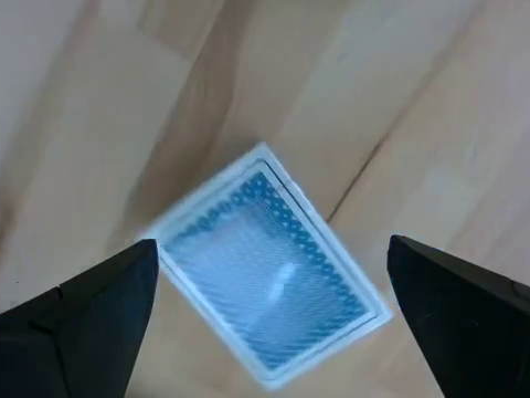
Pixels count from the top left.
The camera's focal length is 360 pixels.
How much jaw opening does the blue card @ <265, 265> require? Report lengths in centimeters.
9.3
From this vantage point, how far off is the blue card @ <265, 265>? Report lengths in centimeters.
15.0
